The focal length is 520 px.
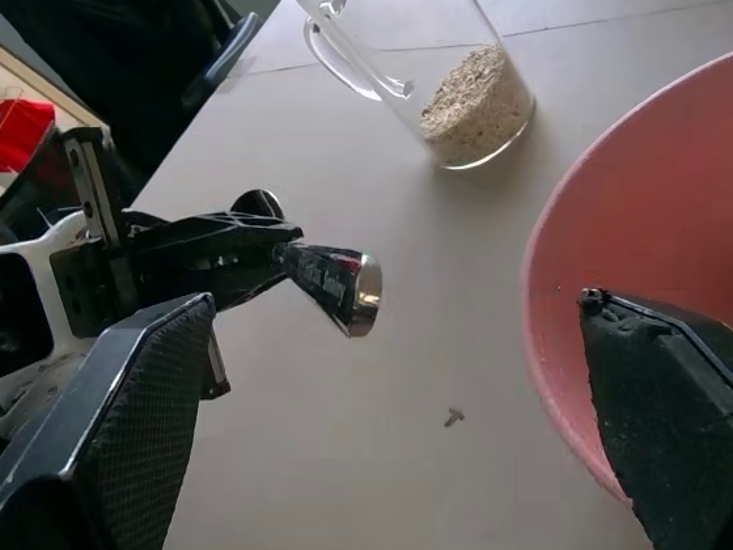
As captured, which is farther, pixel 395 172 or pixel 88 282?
pixel 395 172

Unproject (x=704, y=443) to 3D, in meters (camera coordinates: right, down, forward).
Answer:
(0.041, 0.020, 0.064)

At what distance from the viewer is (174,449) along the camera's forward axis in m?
0.08

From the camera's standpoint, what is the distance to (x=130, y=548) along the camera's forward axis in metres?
0.06

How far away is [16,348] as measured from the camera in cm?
16.4

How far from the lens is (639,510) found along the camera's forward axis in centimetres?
7.8

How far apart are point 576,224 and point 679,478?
0.329 feet

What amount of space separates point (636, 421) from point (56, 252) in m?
0.18

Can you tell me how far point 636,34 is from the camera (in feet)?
0.83

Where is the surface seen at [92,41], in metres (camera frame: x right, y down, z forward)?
(-0.422, -0.360, 0.771)

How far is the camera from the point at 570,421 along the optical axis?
0.388 ft

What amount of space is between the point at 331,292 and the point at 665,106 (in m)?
0.11

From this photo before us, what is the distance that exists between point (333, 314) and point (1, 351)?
0.357 feet

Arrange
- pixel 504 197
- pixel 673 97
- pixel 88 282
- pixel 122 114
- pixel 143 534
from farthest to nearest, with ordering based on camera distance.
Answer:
pixel 122 114, pixel 504 197, pixel 88 282, pixel 673 97, pixel 143 534

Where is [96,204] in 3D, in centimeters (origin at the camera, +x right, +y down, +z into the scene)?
(-9.9, -2.6, 18.5)

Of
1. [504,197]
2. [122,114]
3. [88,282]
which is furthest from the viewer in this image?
[122,114]

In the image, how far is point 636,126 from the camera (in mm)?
151

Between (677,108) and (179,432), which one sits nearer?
(179,432)

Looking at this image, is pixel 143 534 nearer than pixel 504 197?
Yes

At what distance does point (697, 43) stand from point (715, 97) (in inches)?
4.33

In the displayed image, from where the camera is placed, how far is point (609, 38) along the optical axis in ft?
0.87

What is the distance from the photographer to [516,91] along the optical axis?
0.833 ft
